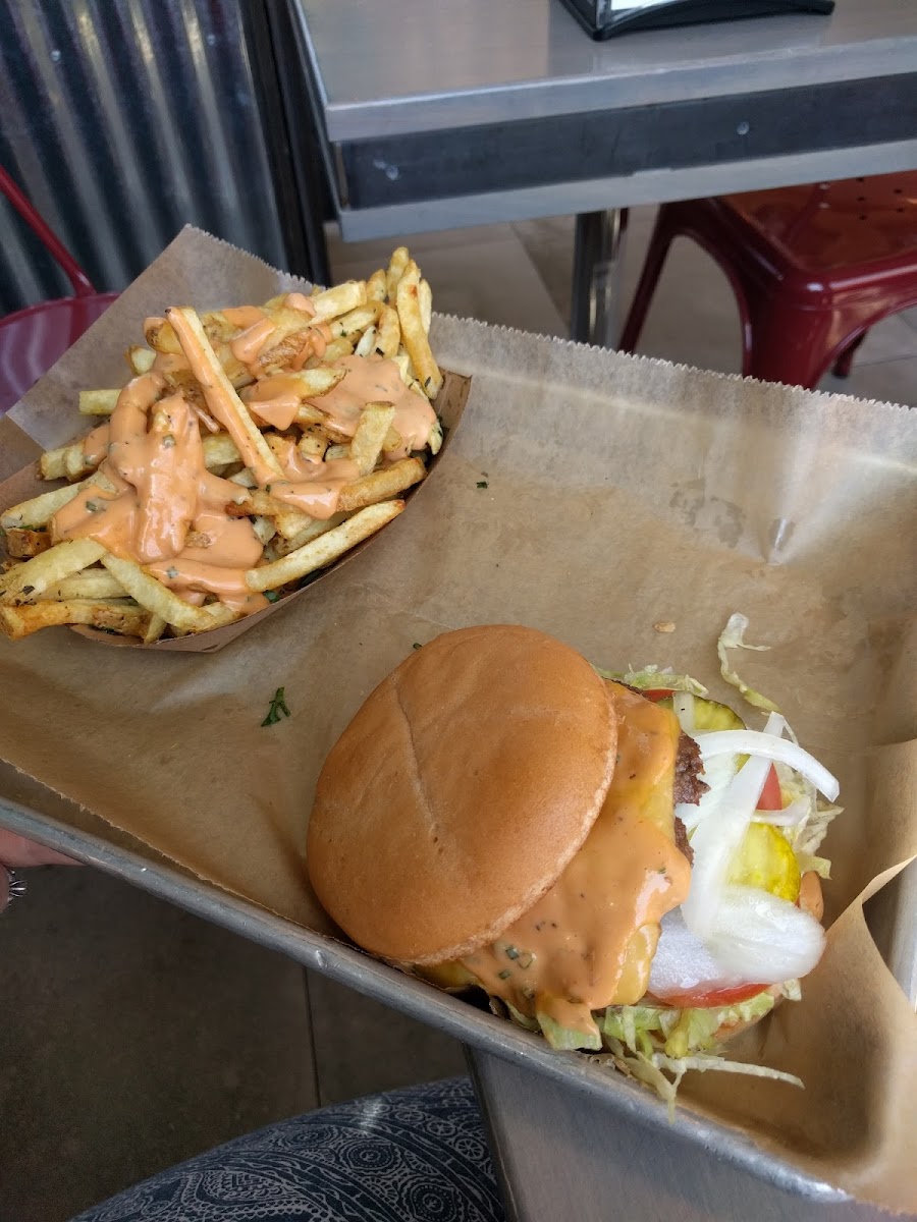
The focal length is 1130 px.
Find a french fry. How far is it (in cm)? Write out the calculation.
Position in the image: (220, 390)
Edges: (176, 307), (274, 473)
Apparent size = sqrt((274 - 176)^2 + (473 - 307)^2) = 193 px
Physical size ≈ 6.8 cm
Distance = focal length * physical size / apparent size = 1130 * 6.8 / 193 = 39.8 cm
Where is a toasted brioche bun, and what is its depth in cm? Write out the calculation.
Position in the image: (461, 792)
Edges: (354, 939), (567, 648)
Apparent size = sqrt((567 - 354)^2 + (939 - 648)^2) = 361 px
Physical size ≈ 9.8 cm
Distance = focal length * physical size / apparent size = 1130 * 9.8 / 361 = 30.7 cm
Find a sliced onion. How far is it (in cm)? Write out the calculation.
Position in the image: (722, 837)
Edges: (691, 930), (771, 713)
Apparent size = sqrt((771 - 691)^2 + (930 - 713)^2) = 231 px
Physical size ≈ 6.5 cm
Distance = focal length * physical size / apparent size = 1130 * 6.5 / 231 = 31.8 cm
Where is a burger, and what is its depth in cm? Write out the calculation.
Position in the image: (575, 844)
Edges: (329, 757), (820, 933)
Apparent size = sqrt((820 - 329)^2 + (933 - 757)^2) = 522 px
Physical size ≈ 14.1 cm
Distance = focal length * physical size / apparent size = 1130 * 14.1 / 522 = 30.5 cm
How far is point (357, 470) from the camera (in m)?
0.419
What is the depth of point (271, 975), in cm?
54.6
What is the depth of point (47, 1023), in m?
0.535
